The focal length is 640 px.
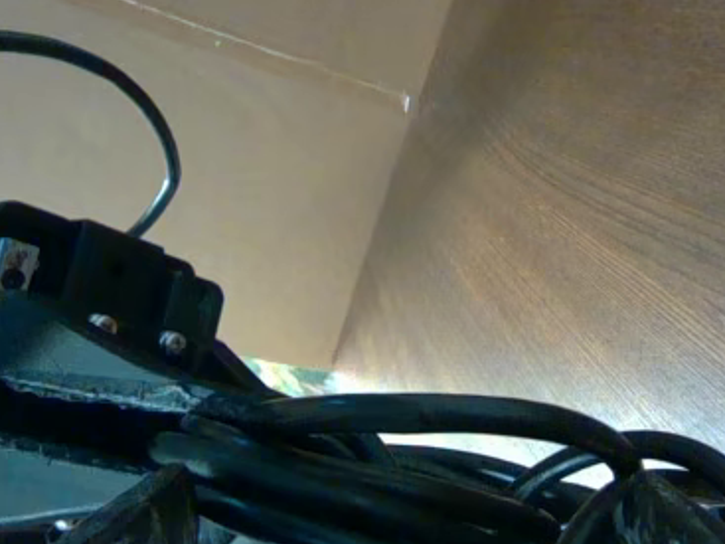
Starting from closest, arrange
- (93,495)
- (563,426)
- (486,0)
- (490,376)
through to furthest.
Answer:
(563,426), (93,495), (490,376), (486,0)

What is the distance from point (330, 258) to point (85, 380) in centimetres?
74.6

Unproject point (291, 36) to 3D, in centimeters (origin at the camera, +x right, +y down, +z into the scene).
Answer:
(-8.4, -28.2, 77.8)

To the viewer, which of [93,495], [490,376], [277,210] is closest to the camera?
[93,495]

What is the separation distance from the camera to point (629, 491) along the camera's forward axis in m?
0.09

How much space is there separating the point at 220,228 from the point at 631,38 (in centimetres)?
59.2

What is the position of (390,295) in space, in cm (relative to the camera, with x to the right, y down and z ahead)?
(3.3, 2.7, 74.6)

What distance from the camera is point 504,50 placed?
0.58 meters

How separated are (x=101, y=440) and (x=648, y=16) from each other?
1.205 feet

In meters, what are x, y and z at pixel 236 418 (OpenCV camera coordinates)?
(-0.023, 0.027, 0.122)

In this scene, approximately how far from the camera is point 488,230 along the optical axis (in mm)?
519

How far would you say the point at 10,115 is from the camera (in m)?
0.76

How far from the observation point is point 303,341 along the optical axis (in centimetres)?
92.9

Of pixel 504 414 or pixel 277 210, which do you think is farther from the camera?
pixel 277 210

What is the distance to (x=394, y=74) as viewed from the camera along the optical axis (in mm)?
811

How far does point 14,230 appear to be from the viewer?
176mm

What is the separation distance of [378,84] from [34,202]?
0.44 metres

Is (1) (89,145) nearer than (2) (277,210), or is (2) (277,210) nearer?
(1) (89,145)

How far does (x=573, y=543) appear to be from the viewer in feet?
0.30

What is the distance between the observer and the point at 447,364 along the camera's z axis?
535mm

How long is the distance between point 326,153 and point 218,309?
2.124 feet

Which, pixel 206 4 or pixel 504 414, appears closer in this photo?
pixel 504 414

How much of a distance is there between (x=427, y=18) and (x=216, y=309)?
0.68 m
